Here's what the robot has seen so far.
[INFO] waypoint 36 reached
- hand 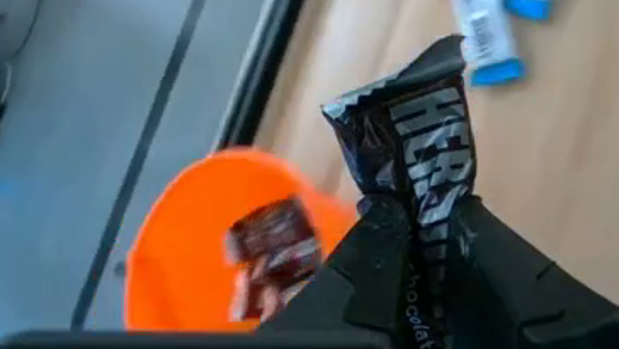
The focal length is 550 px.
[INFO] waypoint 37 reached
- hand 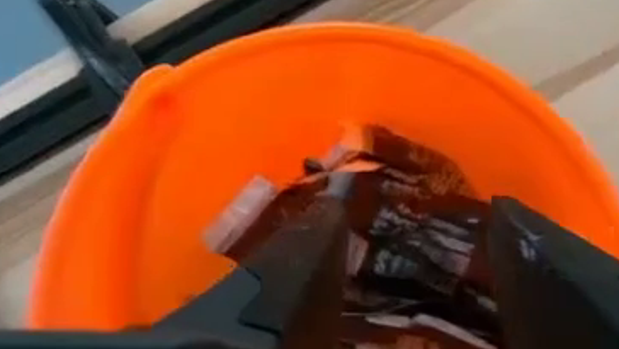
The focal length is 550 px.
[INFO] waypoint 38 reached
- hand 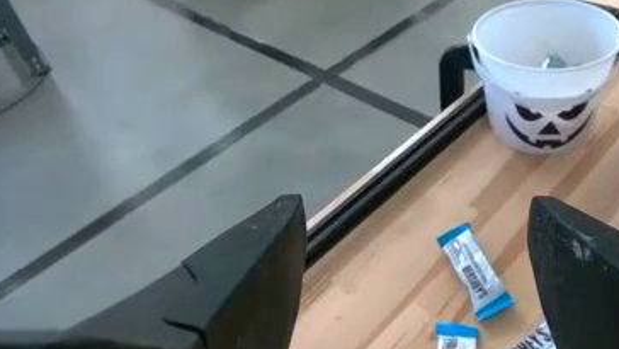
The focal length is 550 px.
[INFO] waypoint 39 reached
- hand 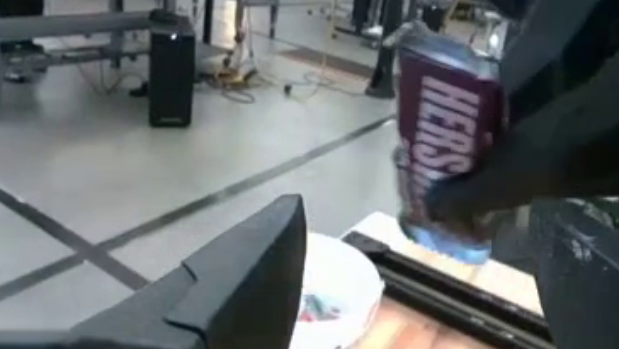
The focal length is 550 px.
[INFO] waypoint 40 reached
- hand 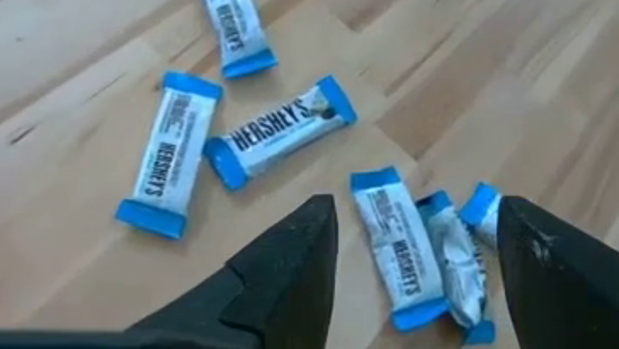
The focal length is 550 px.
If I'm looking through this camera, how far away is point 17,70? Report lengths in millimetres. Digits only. 318
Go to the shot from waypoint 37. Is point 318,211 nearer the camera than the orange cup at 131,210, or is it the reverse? point 318,211
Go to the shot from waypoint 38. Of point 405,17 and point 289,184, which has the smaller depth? point 289,184
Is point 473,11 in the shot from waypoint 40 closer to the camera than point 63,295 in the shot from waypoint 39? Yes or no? yes
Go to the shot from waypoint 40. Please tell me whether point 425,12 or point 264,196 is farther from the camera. point 425,12
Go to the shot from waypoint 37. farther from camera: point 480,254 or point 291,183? point 291,183
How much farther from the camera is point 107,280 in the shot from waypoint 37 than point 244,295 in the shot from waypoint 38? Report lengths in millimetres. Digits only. 92
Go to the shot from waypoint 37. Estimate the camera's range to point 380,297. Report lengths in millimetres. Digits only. 170
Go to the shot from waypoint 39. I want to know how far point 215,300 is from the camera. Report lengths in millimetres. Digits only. 68
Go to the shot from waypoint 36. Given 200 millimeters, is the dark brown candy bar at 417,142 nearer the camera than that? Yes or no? yes
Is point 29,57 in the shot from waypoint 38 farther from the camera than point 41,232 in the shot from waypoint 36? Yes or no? yes
